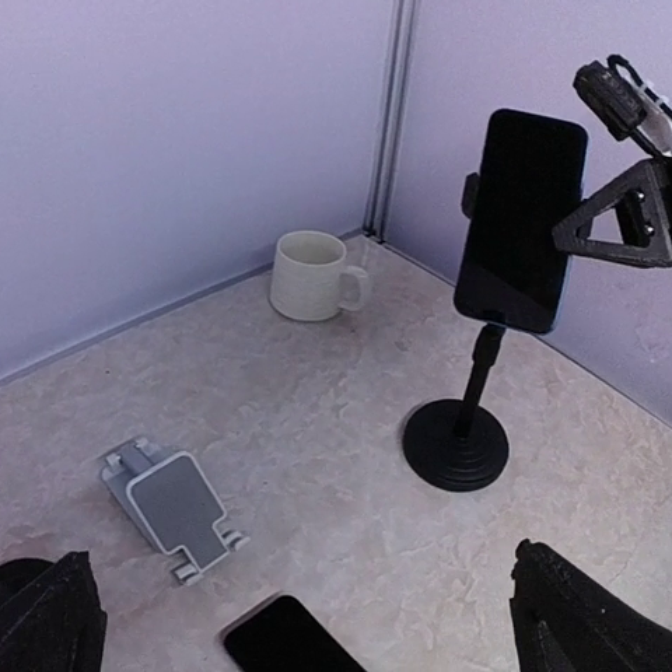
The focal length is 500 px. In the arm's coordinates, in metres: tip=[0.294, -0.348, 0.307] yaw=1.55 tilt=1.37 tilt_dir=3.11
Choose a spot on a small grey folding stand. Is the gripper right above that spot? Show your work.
Small grey folding stand: at (175, 508)
Spot straight below the gripper: below the picture
Error right in the picture ≈ -0.085 m
Error up in the picture ≈ 0.170 m
Picture right, in the arm's axes = (cos(yaw), sin(yaw)) = (cos(1.55), sin(1.55)) = (0.021, 1.000)
Picture up, in the arm's axes = (-sin(yaw), cos(yaw)) = (-1.000, 0.021)
Move = error right · picture right + error up · picture up = -0.085 · (0.021, 1.000) + 0.170 · (-1.000, 0.021) = (-0.172, -0.081) m
Target = tip + move = (0.294, -0.348) + (-0.172, -0.081) = (0.122, -0.429) m
Length of the move = √((-0.172)² + (-0.081)²) = 0.190 m
Lined up (within 0.02 m)? 0.190 ≥ 0.02, so no
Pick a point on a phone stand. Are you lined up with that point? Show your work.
Phone stand: at (455, 443)
Spot straight below the gripper: below the picture
Error right in the picture ≈ 0.175 m
Error up in the picture ≈ 0.269 m
Picture right, in the arm's axes = (cos(yaw), sin(yaw)) = (cos(1.55), sin(1.55)) = (0.021, 1.000)
Picture up, in the arm's axes = (-sin(yaw), cos(yaw)) = (-1.000, 0.021)
Move = error right · picture right + error up · picture up = 0.175 · (0.021, 1.000) + 0.269 · (-1.000, 0.021) = (-0.265, 0.181) m
Target = tip + move = (0.294, -0.348) + (-0.265, 0.181) = (0.029, -0.167) m
Length of the move = √((-0.265)² + 0.181²) = 0.321 m
Lined up (within 0.02 m)? 0.321 ≥ 0.02, so no
